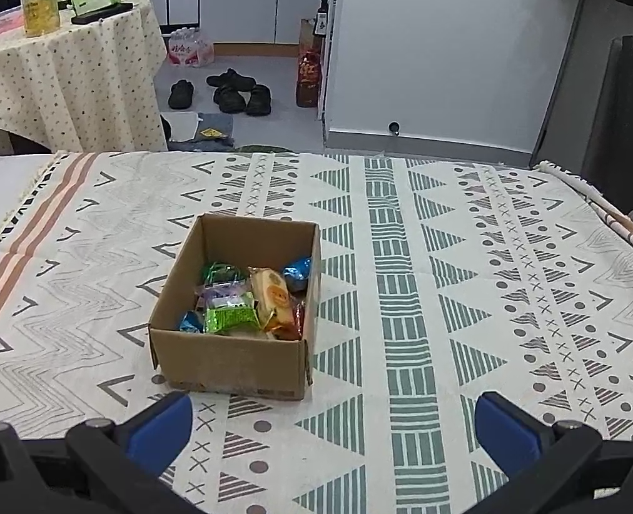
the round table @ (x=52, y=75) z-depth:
826 millimetres
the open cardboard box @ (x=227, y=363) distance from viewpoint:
429 millimetres
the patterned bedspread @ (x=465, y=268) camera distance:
663 millimetres
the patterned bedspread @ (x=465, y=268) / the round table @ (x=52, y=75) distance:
899 millimetres
